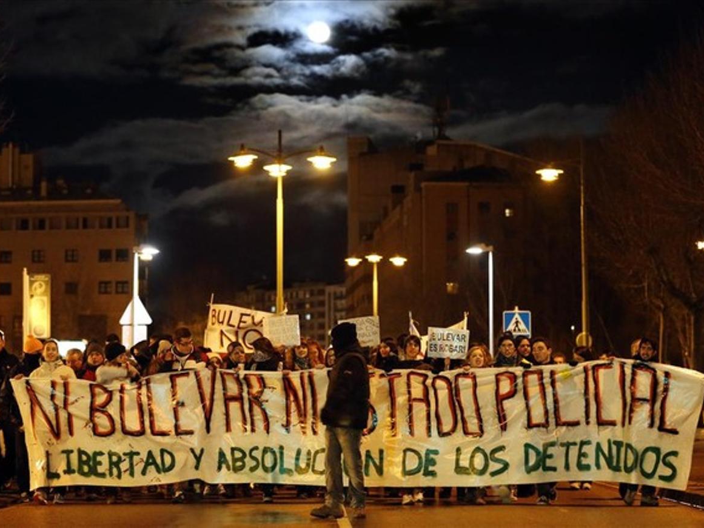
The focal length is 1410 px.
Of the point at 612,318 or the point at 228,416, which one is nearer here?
the point at 228,416

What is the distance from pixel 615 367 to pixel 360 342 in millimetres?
4262

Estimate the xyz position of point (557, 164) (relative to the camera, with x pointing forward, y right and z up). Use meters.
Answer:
(34.58, 5.05, 2.44)

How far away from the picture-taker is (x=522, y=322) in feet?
107

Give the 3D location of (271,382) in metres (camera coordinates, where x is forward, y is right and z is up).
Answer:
(16.53, -0.95, -1.40)

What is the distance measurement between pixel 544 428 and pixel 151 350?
607 cm

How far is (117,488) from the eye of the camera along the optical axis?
54.9 ft

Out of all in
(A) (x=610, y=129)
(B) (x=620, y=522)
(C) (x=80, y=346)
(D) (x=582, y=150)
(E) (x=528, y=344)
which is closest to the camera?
(B) (x=620, y=522)

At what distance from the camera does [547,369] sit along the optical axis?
16335mm

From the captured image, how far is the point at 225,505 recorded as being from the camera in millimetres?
15824

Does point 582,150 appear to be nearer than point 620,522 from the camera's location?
No

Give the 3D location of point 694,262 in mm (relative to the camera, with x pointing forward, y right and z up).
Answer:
(42811, 10424, 37)

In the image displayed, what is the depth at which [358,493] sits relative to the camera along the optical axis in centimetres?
1447

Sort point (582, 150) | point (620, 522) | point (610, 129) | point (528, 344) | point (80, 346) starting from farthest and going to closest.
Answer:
1. point (80, 346)
2. point (610, 129)
3. point (582, 150)
4. point (528, 344)
5. point (620, 522)

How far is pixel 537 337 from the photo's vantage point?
17.6 metres

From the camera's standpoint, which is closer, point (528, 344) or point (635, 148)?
point (528, 344)

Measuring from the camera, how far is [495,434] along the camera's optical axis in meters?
16.2

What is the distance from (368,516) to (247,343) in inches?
426

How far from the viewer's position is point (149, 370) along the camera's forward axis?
56.2 ft

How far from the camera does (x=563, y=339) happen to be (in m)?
66.8

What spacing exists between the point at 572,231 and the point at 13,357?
5149 centimetres

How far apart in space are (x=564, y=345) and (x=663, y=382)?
170 ft

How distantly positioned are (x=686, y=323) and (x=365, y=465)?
32.4m
